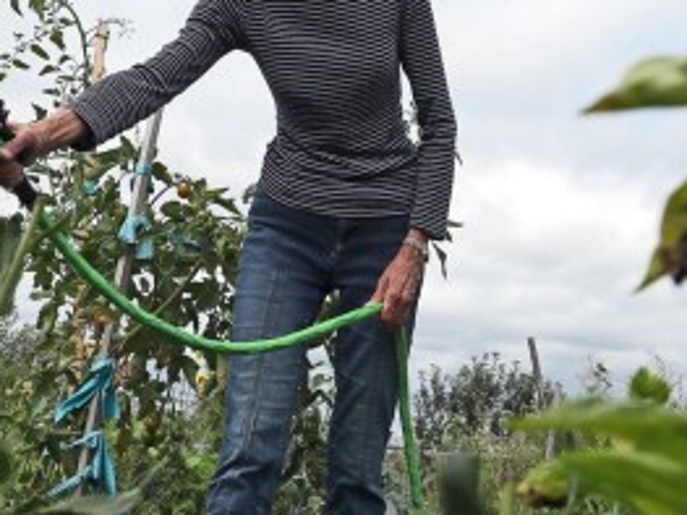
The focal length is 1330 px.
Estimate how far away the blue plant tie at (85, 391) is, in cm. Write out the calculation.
Opposite edges: (114, 358), (59, 423)
True size ≈ 24.5 cm
Size in the image = √((114 - 59)² + (423 - 358)²) = 85 px
Distance = focal length × true size / size in the image = 1330 × 24.5 / 85 = 383.4 cm
